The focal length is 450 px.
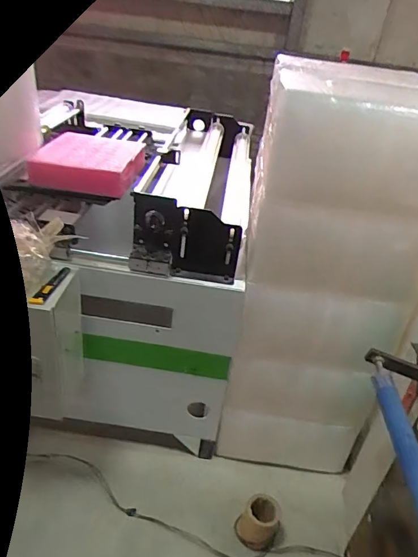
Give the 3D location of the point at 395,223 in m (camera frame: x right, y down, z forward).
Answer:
(0.484, -0.143, 1.158)

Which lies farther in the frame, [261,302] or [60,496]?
[60,496]

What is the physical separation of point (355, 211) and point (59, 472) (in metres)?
1.229

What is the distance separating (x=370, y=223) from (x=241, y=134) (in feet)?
3.465

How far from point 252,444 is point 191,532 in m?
0.350

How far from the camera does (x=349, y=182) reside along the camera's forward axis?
3.772 ft

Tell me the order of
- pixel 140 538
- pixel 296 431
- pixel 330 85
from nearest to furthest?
1. pixel 330 85
2. pixel 140 538
3. pixel 296 431

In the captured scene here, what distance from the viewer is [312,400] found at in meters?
1.440

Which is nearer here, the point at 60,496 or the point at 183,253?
the point at 183,253

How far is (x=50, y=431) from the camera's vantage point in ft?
5.168

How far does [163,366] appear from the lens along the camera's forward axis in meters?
1.408

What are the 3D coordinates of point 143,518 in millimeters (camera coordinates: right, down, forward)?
(-207, 753, 1399)

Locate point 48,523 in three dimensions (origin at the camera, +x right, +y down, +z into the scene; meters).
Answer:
(-0.494, 0.753, 1.373)

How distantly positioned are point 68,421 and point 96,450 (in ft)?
0.478

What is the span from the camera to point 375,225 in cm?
118.6

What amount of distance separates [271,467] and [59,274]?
3.304 ft

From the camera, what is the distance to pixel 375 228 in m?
1.189

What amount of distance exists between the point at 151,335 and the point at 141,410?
332 millimetres

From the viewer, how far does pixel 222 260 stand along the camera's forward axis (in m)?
1.222

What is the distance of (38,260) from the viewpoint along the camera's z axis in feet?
3.550

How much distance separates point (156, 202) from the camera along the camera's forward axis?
115.4cm

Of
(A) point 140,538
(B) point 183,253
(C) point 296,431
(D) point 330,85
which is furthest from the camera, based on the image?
(C) point 296,431

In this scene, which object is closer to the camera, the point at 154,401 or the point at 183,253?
the point at 183,253
